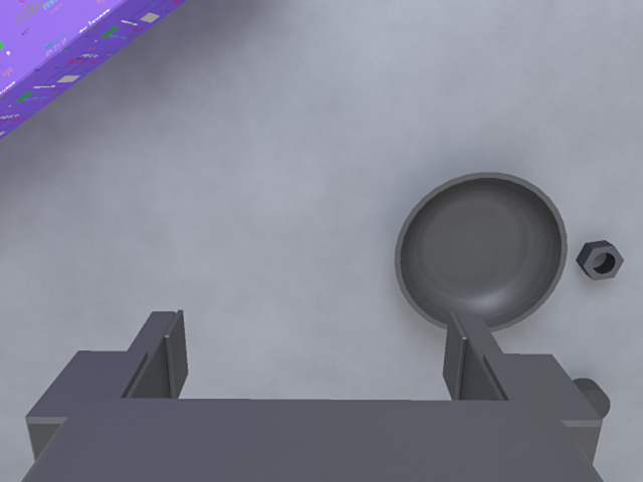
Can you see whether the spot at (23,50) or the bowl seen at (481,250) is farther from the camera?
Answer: bowl seen at (481,250)
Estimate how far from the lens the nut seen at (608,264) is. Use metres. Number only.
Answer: 0.298
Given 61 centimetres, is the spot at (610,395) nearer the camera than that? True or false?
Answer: True.
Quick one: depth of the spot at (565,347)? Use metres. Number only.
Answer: 0.319
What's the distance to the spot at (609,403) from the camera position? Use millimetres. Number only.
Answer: 315
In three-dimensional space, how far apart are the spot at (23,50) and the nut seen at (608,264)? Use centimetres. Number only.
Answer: 30.8
